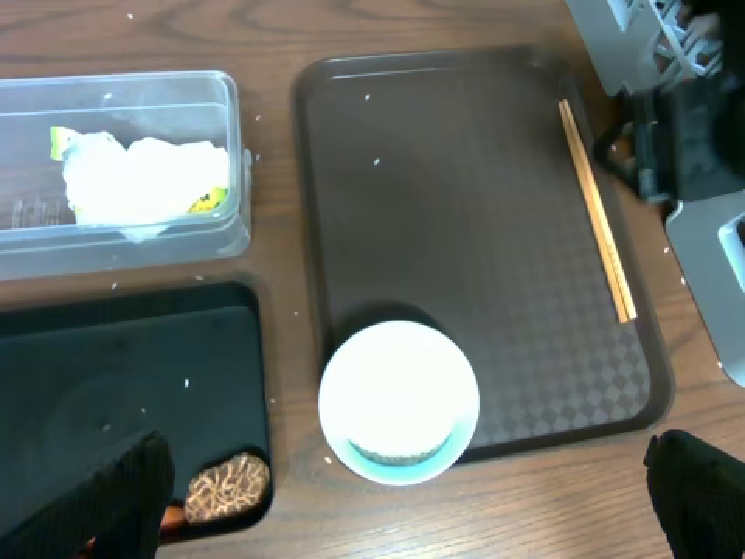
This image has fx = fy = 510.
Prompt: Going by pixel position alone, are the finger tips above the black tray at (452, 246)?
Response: no

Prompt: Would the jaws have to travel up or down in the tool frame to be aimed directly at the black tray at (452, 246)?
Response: down

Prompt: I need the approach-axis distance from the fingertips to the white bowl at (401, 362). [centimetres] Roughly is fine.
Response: about 27 cm

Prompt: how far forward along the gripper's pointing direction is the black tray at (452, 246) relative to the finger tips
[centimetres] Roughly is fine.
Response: about 37 cm

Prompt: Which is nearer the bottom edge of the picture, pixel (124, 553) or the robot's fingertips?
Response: pixel (124, 553)

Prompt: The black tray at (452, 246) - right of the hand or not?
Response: yes

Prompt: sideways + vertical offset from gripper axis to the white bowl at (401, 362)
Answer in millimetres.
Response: 10 mm left, 171 mm down

